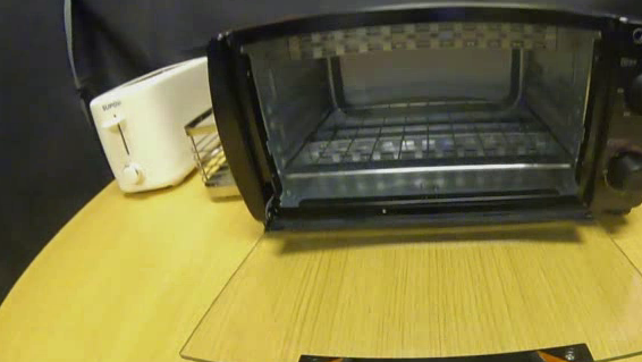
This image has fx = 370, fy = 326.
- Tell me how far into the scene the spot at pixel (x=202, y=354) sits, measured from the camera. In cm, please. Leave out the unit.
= 21.2
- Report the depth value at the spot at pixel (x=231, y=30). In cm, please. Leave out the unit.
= 22.6
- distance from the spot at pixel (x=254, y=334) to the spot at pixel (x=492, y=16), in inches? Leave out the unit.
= 10.7
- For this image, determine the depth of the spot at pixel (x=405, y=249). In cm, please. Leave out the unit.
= 26.2
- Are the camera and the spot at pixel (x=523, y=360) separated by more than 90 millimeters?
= Yes.
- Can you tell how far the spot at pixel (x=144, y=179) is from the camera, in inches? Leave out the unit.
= 17.2
